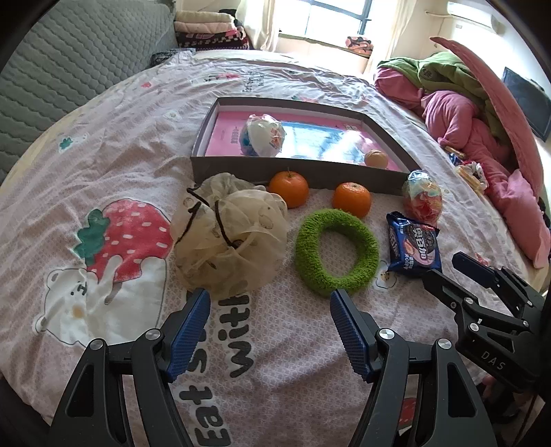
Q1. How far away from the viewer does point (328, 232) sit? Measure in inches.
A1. 7.2 in

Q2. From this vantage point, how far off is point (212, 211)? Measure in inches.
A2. 5.1 in

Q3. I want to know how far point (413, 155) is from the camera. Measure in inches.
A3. 13.5 in

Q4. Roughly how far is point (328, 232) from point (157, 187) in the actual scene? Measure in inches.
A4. 7.0 in

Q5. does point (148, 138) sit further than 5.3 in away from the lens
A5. yes

